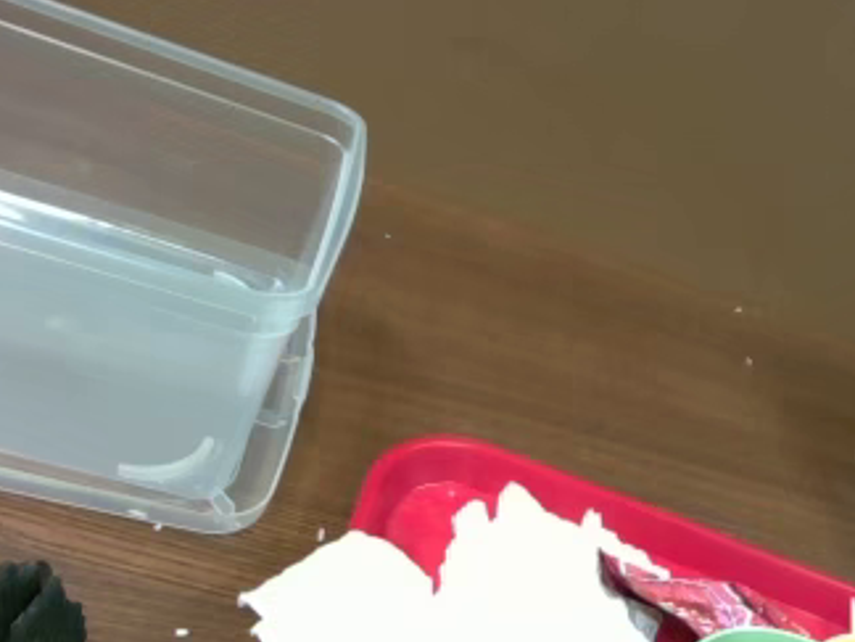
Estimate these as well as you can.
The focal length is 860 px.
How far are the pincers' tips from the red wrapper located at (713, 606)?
roughly 27.0 centimetres
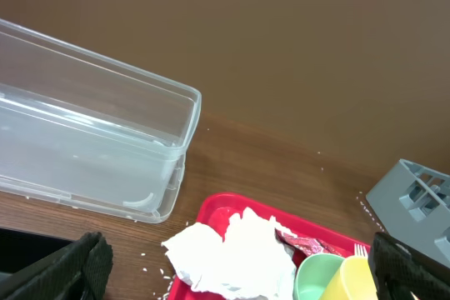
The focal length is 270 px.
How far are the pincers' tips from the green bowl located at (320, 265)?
roughly 23.9 centimetres
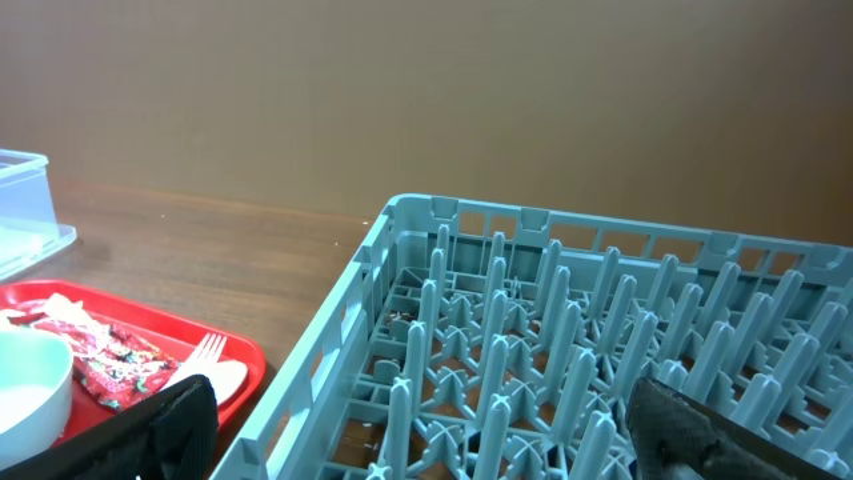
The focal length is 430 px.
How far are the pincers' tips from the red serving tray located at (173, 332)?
roughly 35.9 centimetres
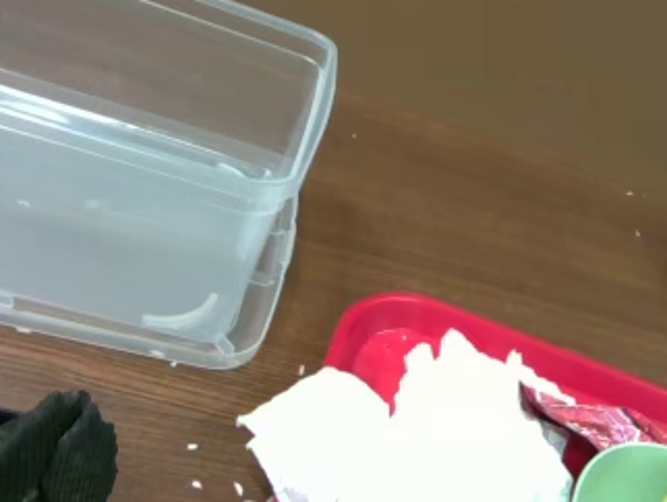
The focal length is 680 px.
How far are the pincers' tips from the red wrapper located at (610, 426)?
roughly 27.0 centimetres
